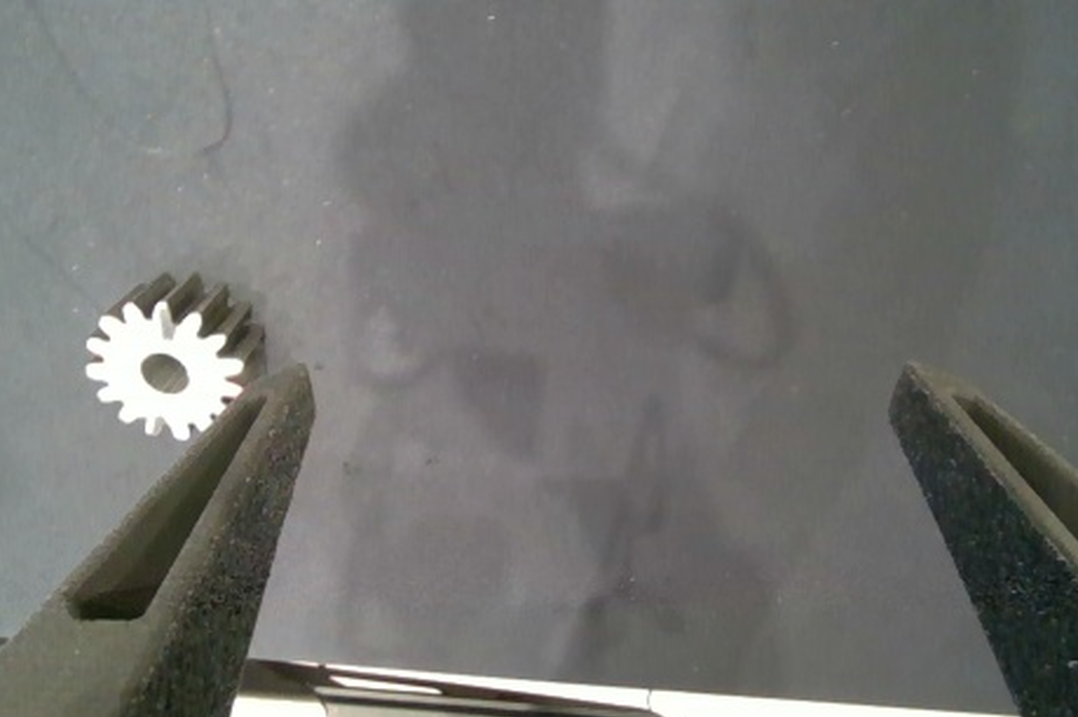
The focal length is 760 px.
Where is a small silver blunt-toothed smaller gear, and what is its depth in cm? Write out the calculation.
Position in the image: (176, 343)
Endpoints: (119, 407), (229, 298)
Apparent size = sqrt((229 - 119)^2 + (407 - 298)^2) = 155 px
Actual size: about 5.2 cm
Distance from the camera = focal length * actual size / apparent size = 760 * 5.2 / 155 = 25.5 cm
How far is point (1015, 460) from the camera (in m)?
0.102
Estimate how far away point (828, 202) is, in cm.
26.2
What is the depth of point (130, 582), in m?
0.083
